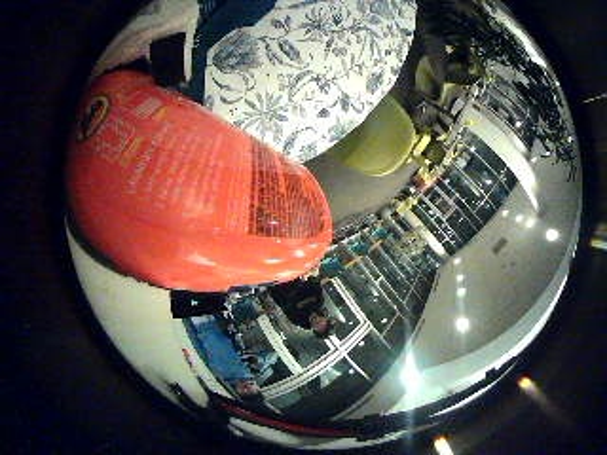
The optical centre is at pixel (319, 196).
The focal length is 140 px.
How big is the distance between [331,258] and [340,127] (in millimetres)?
2815

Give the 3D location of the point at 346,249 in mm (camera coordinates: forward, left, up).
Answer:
(3337, -564, -1457)

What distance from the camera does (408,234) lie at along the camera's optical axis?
4.269 m

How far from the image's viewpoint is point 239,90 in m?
0.205

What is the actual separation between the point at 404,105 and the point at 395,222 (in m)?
3.780

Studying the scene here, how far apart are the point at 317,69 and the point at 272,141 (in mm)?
199

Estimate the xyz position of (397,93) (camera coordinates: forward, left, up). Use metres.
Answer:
(1.526, -0.985, 1.284)

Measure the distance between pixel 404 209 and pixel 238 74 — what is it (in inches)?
211.16

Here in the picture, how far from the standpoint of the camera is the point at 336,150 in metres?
0.814

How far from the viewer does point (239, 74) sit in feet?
0.607

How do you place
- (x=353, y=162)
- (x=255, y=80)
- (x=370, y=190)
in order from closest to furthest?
(x=255, y=80), (x=353, y=162), (x=370, y=190)

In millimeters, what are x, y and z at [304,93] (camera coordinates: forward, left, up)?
(283, 43, 219)

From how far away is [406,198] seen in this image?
458.3 cm

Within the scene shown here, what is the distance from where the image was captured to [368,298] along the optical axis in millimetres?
3518

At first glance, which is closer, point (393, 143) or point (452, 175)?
point (393, 143)

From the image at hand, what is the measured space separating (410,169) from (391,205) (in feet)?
5.318

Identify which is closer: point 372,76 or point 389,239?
point 372,76

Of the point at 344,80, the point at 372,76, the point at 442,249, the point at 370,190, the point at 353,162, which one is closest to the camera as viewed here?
the point at 344,80

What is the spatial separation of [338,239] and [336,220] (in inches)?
41.54

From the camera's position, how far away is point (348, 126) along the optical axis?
1.404 feet

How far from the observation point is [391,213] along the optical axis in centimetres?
454.9

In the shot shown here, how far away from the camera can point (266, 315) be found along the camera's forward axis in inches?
77.27

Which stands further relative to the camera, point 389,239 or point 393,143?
point 389,239
